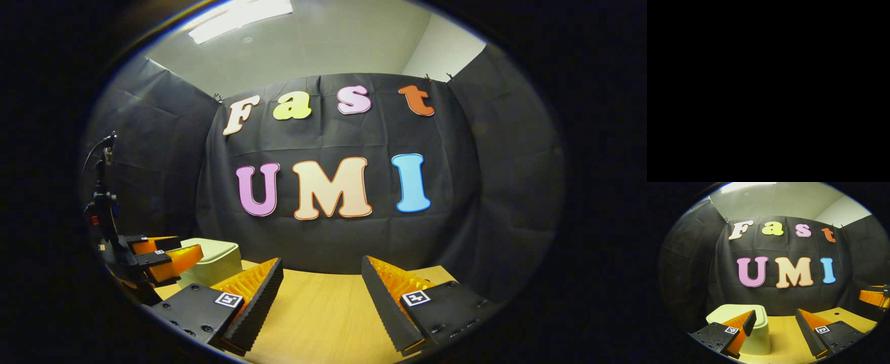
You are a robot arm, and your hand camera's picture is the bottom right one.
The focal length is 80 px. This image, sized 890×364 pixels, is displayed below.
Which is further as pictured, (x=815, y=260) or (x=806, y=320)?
(x=815, y=260)

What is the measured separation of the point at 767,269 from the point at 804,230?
0.660 m

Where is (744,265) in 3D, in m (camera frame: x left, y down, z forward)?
(0.226, -0.078, 0.745)

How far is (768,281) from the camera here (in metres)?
0.707

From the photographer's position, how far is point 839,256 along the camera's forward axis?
0.610m

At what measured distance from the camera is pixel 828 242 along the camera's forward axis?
680 millimetres

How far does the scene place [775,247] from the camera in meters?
0.735

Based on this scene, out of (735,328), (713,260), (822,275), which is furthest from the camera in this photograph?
(713,260)

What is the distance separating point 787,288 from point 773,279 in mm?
149

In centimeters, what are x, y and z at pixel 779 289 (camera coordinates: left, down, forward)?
(-9.3, 16.3, 69.1)

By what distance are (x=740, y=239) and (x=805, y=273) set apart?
76.3 cm

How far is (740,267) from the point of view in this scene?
0.750 m

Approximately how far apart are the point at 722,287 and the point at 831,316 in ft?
3.535

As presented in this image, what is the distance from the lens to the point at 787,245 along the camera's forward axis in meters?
0.733

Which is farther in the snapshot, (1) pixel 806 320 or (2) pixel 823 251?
(2) pixel 823 251

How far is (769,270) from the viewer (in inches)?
28.05

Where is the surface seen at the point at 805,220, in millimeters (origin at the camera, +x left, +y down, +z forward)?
(-459, -784, 748)

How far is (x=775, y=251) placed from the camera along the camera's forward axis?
0.729m

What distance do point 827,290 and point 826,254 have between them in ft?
1.411

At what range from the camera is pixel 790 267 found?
27.34 inches

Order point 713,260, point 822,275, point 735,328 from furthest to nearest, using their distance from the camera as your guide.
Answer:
point 713,260
point 822,275
point 735,328

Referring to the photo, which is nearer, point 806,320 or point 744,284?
point 806,320

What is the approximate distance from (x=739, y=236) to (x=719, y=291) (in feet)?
2.306
